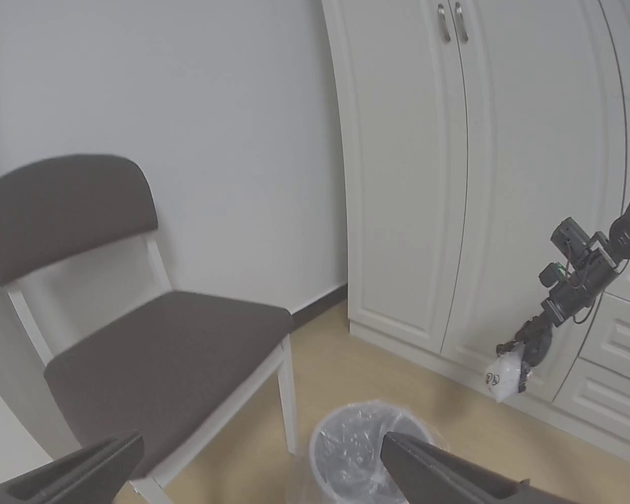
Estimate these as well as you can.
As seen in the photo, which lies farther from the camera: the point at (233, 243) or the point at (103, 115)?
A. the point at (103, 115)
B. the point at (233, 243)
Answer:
B.
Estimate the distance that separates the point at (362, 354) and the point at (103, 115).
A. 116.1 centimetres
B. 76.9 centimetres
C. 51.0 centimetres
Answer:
A.
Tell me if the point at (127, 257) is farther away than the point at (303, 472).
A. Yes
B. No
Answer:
A.
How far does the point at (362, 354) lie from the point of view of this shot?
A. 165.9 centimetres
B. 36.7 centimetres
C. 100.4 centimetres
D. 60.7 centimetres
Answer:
C.
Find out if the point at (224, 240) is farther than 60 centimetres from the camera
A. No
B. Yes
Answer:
B.
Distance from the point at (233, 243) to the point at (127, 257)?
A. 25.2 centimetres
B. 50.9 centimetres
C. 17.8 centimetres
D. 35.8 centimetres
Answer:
D.
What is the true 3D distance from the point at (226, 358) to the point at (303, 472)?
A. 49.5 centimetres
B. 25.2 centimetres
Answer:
B.
